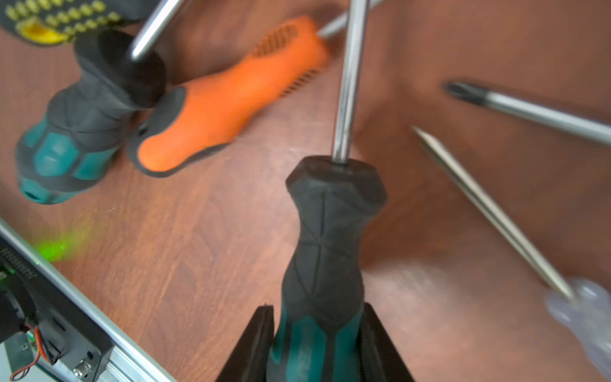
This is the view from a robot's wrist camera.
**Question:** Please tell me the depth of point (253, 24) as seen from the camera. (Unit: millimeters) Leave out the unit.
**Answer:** 86

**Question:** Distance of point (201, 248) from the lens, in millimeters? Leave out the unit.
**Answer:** 139

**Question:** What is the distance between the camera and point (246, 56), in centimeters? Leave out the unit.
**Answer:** 8.5

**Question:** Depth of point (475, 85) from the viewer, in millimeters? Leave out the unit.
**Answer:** 71

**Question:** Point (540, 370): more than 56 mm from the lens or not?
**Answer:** Yes

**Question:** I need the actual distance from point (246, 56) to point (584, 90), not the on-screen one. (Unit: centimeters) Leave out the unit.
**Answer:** 10.0

